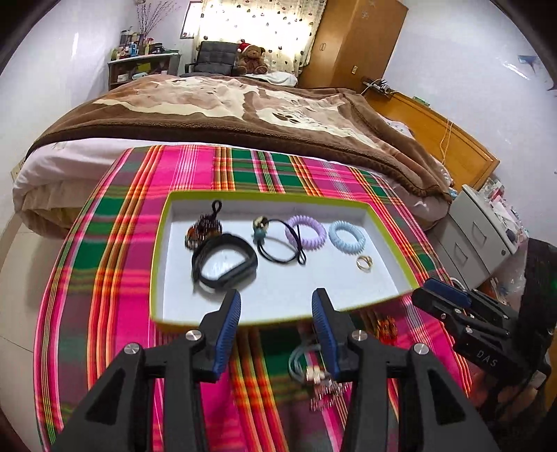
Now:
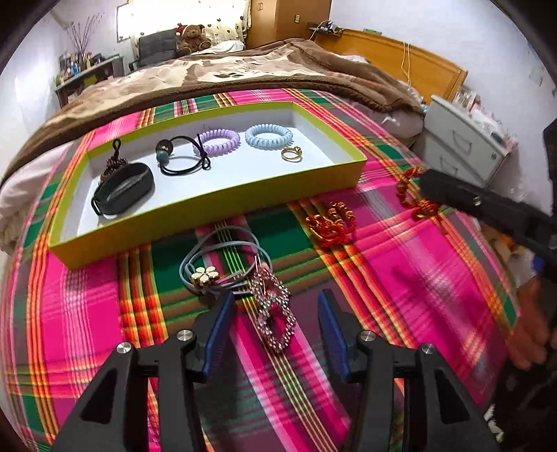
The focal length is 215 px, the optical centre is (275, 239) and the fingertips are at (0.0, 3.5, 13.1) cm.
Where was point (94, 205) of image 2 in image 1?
[195, 275]
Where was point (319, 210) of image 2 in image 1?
[378, 321]
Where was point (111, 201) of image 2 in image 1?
[221, 282]
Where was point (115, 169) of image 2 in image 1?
[210, 233]
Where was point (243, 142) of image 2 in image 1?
[327, 238]
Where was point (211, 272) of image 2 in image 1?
[319, 373]
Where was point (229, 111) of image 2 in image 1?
[319, 201]
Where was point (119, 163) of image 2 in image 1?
[215, 227]
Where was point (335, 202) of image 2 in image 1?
[389, 318]
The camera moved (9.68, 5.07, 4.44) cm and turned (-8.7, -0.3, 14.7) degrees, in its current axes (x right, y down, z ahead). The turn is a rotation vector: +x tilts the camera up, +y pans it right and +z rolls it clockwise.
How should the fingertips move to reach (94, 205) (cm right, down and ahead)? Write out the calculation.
Match in image 1: (195, 275)
Lens distortion: too large to triangulate
Depth by eye ~ 13.6 cm
Right of the camera ~ -15.8 cm
Down from the camera ~ -2.9 cm
Offset = (right, down, depth) - fingertips = (-15.8, -2.9, 13.6) - (0.0, 3.5, 13.1) = (-15.8, -6.4, 0.5) cm
Is that point where the fingertips would close? no
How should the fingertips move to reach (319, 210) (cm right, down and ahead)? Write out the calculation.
Match in image 1: (378, 321)
Lens distortion: too large to triangulate
Depth by eye ~ 17.3 cm
Right of the camera = (x - centre x) * depth / focal length = (319 - 275) * 17.3 / 215 = 3.5 cm
Down from the camera = (y - centre y) * depth / focal length = (210 - 239) * 17.3 / 215 = -2.3 cm
Offset = (right, down, depth) - fingertips = (3.5, -2.3, 17.3) - (0.0, 3.5, 13.1) = (3.5, -5.8, 4.2) cm
Is that point where the fingertips would close? no
